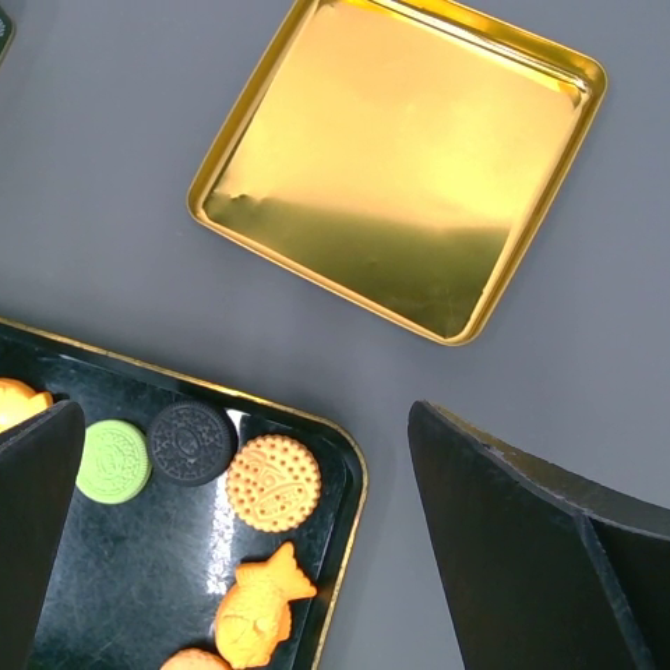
**Toward the green disc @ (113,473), does the lid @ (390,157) need to move up or down in the image?**
down

**is the round orange cookie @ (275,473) more than 2 cm across
Reply YES or NO.**
YES

**In the wrist camera image, does the lid need to be moved right or left to be at the round orange cookie?**
left

**Toward which side of the frame must the lid be moved to get to the green disc? Say left or right.**
left

**in the picture, is the round orange cookie down or up relative to the lid?**
down

